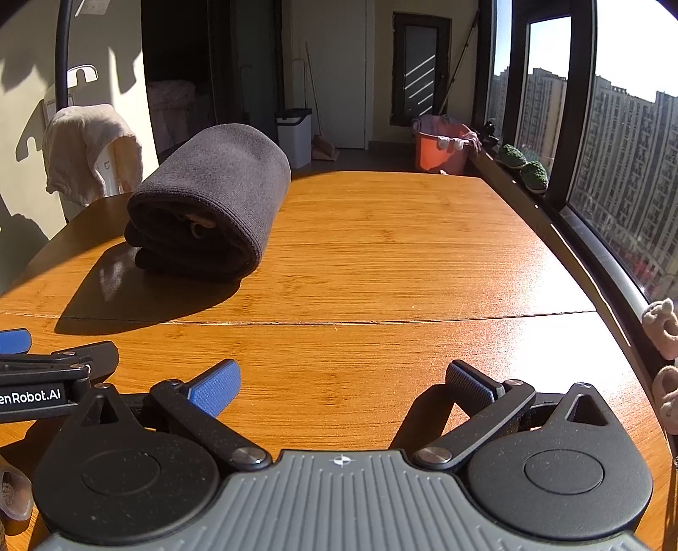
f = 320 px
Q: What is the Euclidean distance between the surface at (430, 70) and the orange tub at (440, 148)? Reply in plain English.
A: About 82.7cm apart.
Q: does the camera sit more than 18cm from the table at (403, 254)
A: yes
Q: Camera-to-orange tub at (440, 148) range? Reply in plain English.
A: Looks like 170.2cm.
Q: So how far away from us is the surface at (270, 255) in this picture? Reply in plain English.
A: 24.0cm.
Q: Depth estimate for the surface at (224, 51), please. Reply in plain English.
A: 120.0cm from the camera.
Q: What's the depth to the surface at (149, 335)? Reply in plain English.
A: About 17.3cm.
